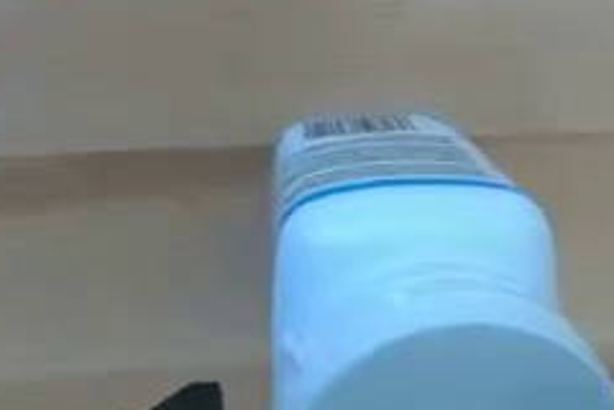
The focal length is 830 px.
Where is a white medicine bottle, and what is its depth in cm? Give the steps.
Pixel: (415, 360)
Edge pixels: (273, 369), (600, 363)
Span in pixels = sqrt((600 - 273)**2 + (369 - 363)**2) = 327 px
Real span ~ 3.4 cm
Depth = focal length * real span / span in pixels = 830 * 3.4 / 327 = 8.6 cm
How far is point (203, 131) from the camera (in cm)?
15.6
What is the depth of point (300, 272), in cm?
10.0
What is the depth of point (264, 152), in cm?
15.8
